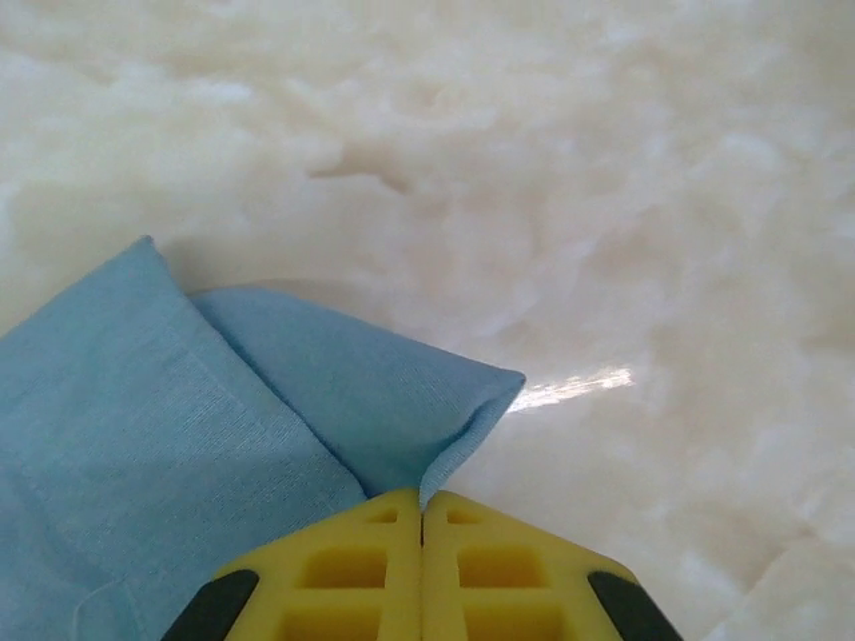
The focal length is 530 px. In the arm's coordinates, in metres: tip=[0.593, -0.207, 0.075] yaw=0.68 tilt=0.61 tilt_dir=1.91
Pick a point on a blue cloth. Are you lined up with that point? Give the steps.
Blue cloth: pixel (401, 414)
Going straight down, the gripper lands at: (400, 492)
Gap right in the image ≈ 0.001 m
Gap up in the image ≈ 0.016 m
Image right, in the arm's axes = (cos(yaw), sin(yaw)) = (cos(0.68), sin(0.68)) = (0.778, 0.629)
Image up, in the arm's axes = (-sin(yaw), cos(yaw)) = (-0.629, 0.778)
Move = gap right × image right + gap up × image up = 0.001 × (0.778, 0.629) + 0.016 × (-0.629, 0.778) = (-0.009, 0.013) m
New position = tip + move = (0.593, -0.207) + (-0.009, 0.013) = (0.584, -0.194) m
Length of the move = √((-0.009)² + 0.013²) = 0.016 m
Lined up (within 0.02 m)? 0.016 < 0.02, so yes
